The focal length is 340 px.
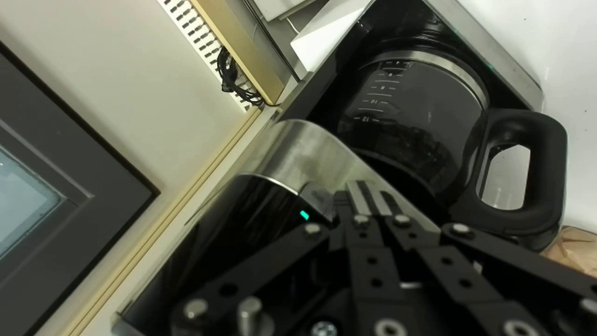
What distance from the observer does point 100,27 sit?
441mm

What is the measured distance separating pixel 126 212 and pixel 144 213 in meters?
0.03

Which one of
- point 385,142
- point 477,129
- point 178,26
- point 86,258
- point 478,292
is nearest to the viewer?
point 478,292

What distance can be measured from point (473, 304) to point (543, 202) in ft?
0.66

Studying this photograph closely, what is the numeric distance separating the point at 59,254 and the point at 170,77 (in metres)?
0.27

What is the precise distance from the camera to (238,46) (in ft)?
1.64

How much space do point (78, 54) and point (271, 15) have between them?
286 millimetres

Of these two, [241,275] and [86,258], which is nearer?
[241,275]

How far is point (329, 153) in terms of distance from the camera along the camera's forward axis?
7.43 inches

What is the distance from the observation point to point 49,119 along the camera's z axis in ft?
1.31

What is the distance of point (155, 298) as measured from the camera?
0.14 metres

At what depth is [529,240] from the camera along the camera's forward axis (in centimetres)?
22.4

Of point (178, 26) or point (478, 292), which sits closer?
point (478, 292)

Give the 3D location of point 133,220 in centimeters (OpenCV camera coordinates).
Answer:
(-22.8, 6.9, 46.9)

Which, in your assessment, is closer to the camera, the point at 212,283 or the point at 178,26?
the point at 212,283

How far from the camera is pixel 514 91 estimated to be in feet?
0.99

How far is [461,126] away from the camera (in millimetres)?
277

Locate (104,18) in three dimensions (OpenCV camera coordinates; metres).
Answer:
(-0.254, -0.196, 0.444)

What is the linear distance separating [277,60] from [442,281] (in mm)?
504

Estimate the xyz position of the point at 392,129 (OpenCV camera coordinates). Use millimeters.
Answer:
(70, -30, 259)

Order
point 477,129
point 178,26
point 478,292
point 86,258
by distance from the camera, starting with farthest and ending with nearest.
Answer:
1. point 178,26
2. point 86,258
3. point 477,129
4. point 478,292

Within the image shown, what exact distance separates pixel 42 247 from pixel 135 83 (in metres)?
0.23

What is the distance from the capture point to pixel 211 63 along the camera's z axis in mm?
536
